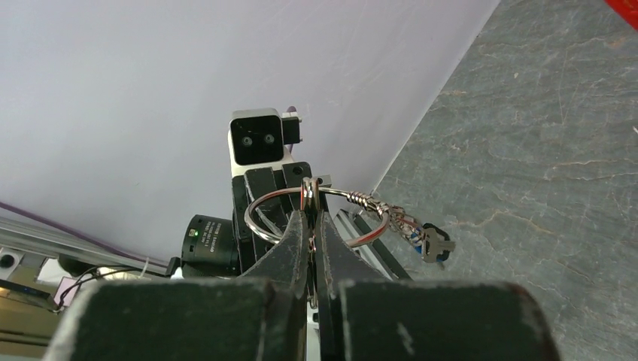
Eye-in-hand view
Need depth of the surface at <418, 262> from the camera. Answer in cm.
54.9 cm
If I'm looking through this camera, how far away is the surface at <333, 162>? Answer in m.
0.747 m
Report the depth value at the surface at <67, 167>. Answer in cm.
59.1 cm
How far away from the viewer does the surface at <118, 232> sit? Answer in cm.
66.8 cm
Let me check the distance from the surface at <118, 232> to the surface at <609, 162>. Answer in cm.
82.1 cm
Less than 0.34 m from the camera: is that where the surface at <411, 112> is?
No
